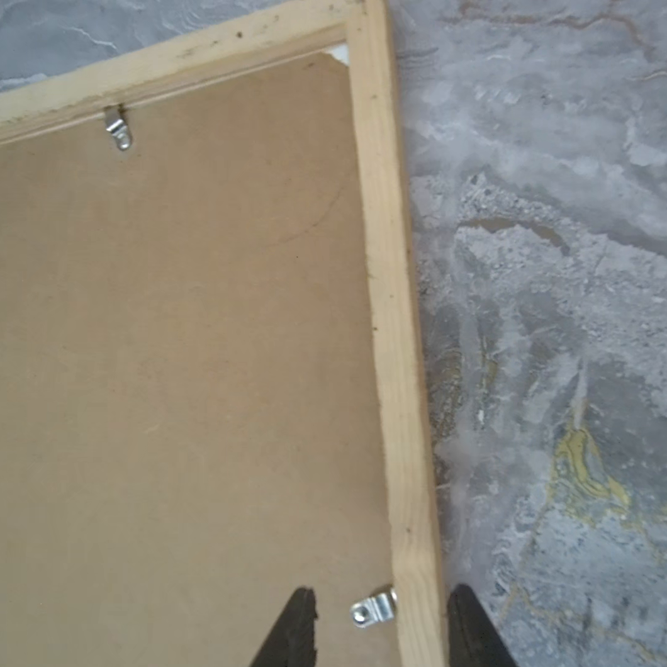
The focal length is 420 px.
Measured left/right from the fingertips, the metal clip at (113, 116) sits 4.3 inches to the left.
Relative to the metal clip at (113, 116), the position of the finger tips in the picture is lower.
